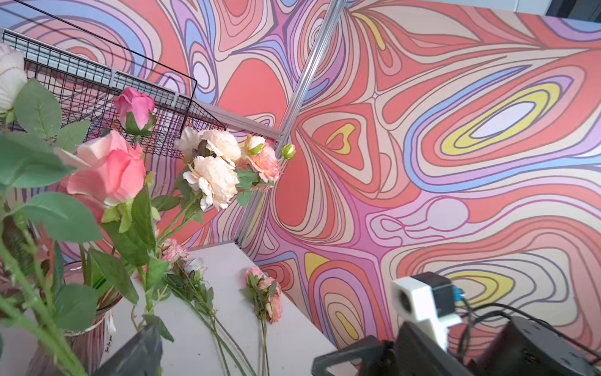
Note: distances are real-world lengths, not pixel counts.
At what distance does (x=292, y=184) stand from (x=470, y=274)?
57.6cm

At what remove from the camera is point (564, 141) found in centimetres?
59.7

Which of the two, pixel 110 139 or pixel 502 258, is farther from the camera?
pixel 502 258

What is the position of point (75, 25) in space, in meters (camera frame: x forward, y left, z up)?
(0.389, 0.368, 0.247)

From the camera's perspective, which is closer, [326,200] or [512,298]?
[512,298]

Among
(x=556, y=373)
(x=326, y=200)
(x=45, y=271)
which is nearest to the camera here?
(x=45, y=271)

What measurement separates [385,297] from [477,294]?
0.727ft

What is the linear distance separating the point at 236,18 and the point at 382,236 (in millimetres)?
694

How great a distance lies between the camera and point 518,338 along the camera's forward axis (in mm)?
244

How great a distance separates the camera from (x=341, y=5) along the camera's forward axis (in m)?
0.867

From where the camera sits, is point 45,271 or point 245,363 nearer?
point 45,271

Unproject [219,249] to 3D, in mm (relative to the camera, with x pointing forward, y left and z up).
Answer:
(924, 305, -217)

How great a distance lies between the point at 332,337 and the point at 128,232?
825 millimetres

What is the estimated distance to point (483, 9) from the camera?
672mm

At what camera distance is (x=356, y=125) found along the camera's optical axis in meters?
0.831

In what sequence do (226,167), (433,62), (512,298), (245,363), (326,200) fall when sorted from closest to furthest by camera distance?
(226,167) < (245,363) < (512,298) < (433,62) < (326,200)

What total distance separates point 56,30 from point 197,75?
0.912 feet

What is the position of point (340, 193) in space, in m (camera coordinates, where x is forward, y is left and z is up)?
(0.852, -0.127, -0.018)

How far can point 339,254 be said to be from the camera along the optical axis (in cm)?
84.7

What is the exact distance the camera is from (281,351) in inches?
26.23

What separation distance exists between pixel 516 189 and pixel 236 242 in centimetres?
90.6

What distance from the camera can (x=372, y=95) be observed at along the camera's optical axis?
807 millimetres

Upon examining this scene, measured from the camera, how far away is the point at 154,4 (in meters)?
0.511
